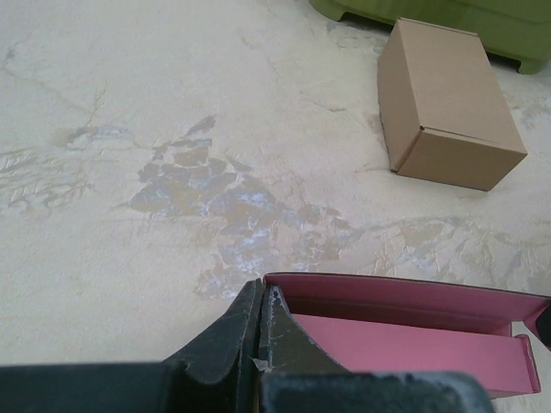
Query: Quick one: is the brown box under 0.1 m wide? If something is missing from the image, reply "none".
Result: no
